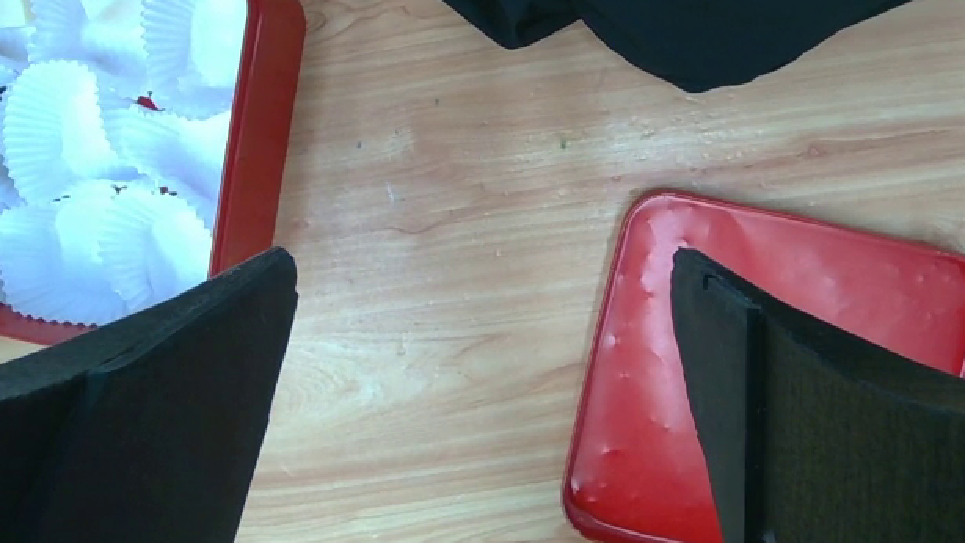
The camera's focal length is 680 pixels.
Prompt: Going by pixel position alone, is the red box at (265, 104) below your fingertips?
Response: no

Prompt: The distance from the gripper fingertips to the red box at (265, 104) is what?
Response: 20.1cm

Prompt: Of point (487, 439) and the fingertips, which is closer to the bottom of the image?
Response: point (487, 439)

